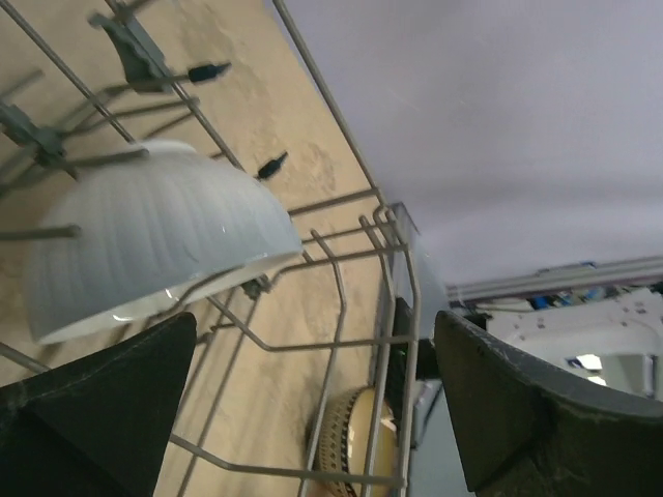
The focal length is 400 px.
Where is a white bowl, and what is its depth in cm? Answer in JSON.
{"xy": [145, 238], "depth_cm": 13.7}
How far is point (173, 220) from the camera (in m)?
0.142
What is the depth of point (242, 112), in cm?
40.7
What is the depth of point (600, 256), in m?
0.789
